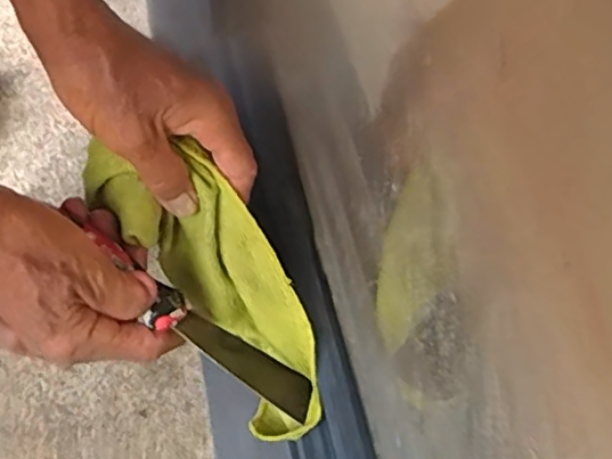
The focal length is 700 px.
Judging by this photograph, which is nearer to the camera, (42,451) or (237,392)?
(237,392)

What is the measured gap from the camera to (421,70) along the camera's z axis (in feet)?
1.804

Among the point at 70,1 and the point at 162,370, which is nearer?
the point at 70,1

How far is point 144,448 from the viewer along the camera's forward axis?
2.295 feet

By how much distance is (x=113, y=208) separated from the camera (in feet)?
1.335

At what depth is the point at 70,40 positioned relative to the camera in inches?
13.50

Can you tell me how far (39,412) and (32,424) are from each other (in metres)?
0.012

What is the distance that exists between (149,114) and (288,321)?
14.9cm

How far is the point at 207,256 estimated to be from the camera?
0.416 meters

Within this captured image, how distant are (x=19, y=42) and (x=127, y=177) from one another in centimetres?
72.0

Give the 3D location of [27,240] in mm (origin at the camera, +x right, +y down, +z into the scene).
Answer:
(-134, 5, 337)

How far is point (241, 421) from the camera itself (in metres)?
0.459

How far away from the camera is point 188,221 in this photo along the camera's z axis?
1.369ft

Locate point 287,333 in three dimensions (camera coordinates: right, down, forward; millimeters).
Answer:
(-11, 63, 426)

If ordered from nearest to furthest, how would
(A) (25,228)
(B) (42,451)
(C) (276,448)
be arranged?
(A) (25,228) → (C) (276,448) → (B) (42,451)

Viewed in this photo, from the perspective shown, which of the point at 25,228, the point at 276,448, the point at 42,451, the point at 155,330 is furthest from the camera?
the point at 42,451

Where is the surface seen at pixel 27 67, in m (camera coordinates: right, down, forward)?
(-0.394, -0.229, 0.991)

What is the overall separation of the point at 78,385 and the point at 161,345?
38.1cm

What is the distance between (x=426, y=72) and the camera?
0.547 meters

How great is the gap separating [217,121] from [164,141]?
31 millimetres

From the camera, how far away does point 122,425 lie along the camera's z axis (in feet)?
2.331

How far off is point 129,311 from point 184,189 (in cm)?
7.5

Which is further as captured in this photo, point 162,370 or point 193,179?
point 162,370
